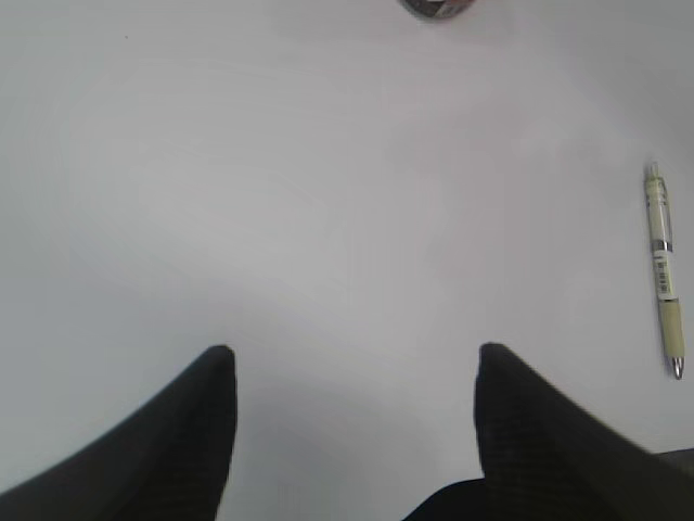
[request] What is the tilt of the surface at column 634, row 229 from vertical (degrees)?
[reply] 90°
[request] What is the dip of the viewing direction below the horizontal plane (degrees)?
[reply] 77°
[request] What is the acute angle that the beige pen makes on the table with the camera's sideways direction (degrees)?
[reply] 86°
